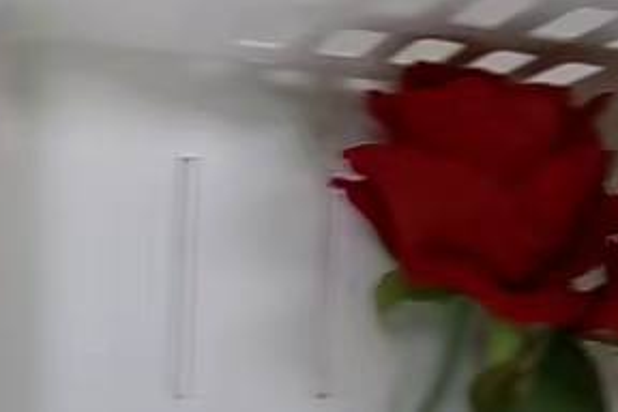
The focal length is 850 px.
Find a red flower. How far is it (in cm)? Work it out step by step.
Pixel: (503, 198)
Opposite edges: (348, 151), (604, 224)
Span in the image = √((604 - 348)² + (224 - 151)²) = 266 px
Real span ≈ 7.9 cm
Distance = focal length · real span / span in the image = 850 · 7.9 / 266 = 25.2 cm
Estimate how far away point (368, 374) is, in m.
0.29
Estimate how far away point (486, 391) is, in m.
0.28
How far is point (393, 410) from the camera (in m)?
0.29
